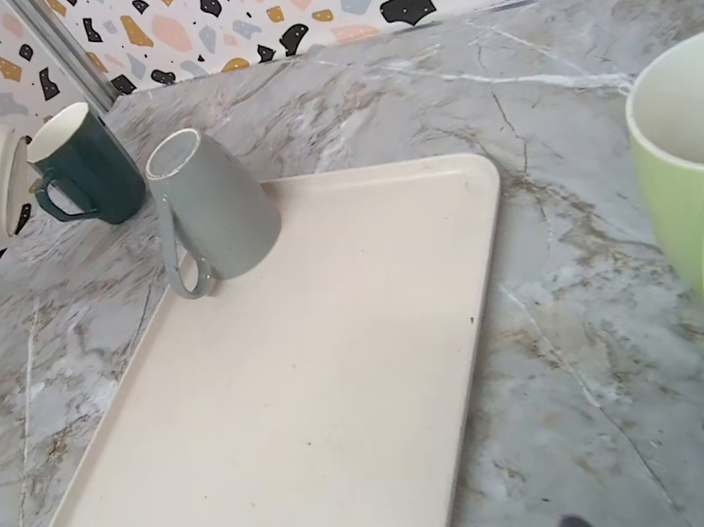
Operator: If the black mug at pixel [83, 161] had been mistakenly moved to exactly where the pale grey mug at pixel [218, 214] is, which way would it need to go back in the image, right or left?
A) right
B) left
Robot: B
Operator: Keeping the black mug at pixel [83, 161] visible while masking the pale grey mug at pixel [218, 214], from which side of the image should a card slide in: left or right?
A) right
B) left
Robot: A
